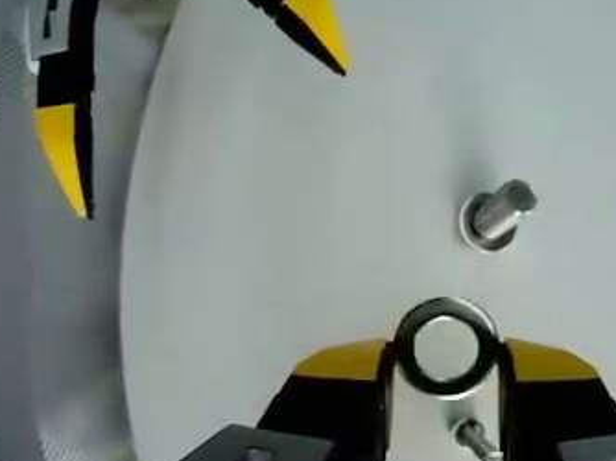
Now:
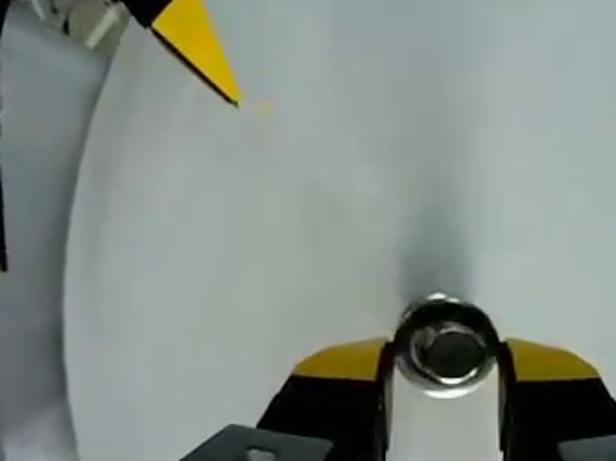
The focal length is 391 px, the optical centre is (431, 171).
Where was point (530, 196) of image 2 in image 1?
[531, 134]
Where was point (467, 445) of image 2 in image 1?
[516, 323]
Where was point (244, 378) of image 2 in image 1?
[327, 293]
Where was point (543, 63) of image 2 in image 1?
[528, 46]
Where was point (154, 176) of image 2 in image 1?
[226, 135]
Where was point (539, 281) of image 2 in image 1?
[547, 192]
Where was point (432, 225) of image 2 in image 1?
[467, 156]
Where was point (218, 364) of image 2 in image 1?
[302, 284]
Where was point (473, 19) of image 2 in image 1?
[474, 16]
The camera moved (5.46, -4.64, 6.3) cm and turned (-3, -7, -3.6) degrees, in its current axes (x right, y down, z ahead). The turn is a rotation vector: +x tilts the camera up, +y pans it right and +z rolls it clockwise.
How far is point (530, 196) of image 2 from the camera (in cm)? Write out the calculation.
Match in image 1: (531, 134)
Lens distortion: small
Without the rotation = (531, 134) rotated by (3, 7, 3.6) degrees = (588, 119)
Shift in y = 119 − 196 = -77 px
Pixels from centre = 119 − 171 = -52 px
Depth = (focal length × move down − pixels from centre × move ahead) / shift = (391 × (-4.64) − (-52) × 6.3) / (-77) = (-1814.24 − (-327.6)) / (-77) = -1486.64 / (-77) = 19.3 cm
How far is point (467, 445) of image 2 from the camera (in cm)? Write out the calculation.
Match in image 1: (516, 323)
Lens distortion: too large to triangulate
Depth ≈ 15.3 cm
